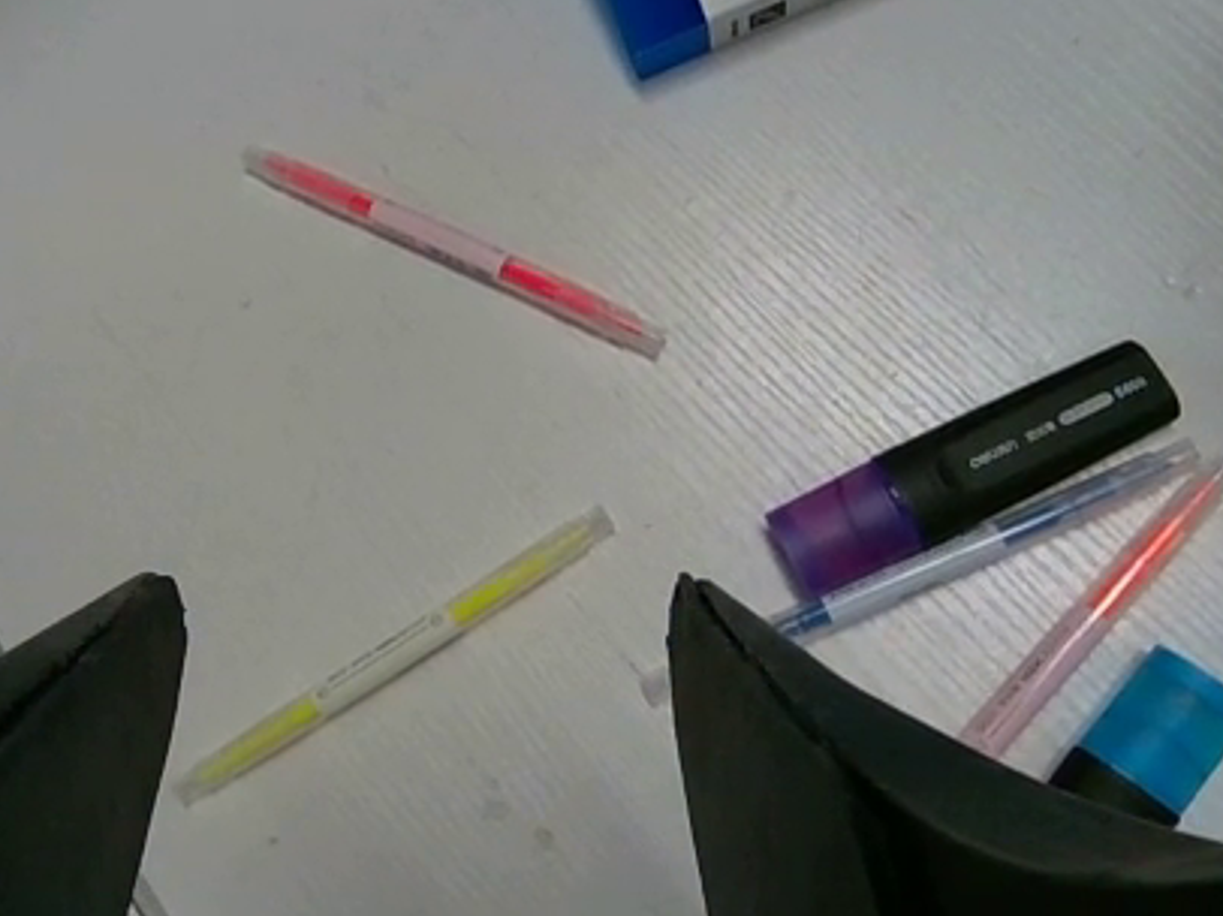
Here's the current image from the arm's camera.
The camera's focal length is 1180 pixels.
**With y measured downward from the top of the image, whose center has the lower y number, the pink pen at pixel column 390, row 218 or the yellow pen at pixel column 570, row 540?**
the pink pen

**If the pink pen at pixel column 390, row 218 gets towed away from the middle of the image, which side goes last, right or left?**
right

